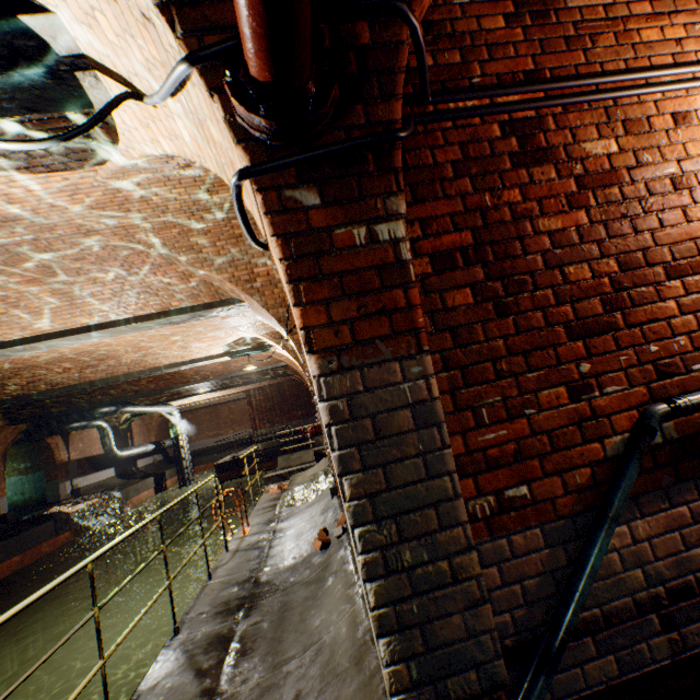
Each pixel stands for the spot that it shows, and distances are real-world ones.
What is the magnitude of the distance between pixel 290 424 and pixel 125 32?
83.0ft

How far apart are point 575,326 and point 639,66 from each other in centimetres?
161

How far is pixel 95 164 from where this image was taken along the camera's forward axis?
3.17 meters

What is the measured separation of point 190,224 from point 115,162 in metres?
1.55

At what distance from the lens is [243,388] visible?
1003 inches

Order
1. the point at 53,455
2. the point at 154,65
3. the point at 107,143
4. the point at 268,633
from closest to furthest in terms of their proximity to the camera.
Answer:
1. the point at 154,65
2. the point at 107,143
3. the point at 268,633
4. the point at 53,455

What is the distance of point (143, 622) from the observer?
591 inches

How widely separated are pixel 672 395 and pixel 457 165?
1514 millimetres

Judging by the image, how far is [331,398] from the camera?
1307 millimetres

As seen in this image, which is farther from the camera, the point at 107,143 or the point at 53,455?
the point at 53,455

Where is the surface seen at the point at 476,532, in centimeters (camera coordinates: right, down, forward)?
(53, 77, 148)

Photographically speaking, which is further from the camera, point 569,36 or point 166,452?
point 166,452

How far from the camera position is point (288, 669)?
8.82 ft

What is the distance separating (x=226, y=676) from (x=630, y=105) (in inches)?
190

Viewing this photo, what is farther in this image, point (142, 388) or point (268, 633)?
point (142, 388)

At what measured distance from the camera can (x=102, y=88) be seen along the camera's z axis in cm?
218

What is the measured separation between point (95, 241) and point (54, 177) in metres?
1.40

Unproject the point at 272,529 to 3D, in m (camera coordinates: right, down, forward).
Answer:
(-1.39, 3.23, 6.29)

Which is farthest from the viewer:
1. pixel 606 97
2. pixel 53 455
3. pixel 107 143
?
pixel 53 455

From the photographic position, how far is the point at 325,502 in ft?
21.1

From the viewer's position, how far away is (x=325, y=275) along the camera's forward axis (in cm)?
135

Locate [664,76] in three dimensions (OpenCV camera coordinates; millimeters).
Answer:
(1742, -1517, 1938)

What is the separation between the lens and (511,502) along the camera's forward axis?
1.51 m
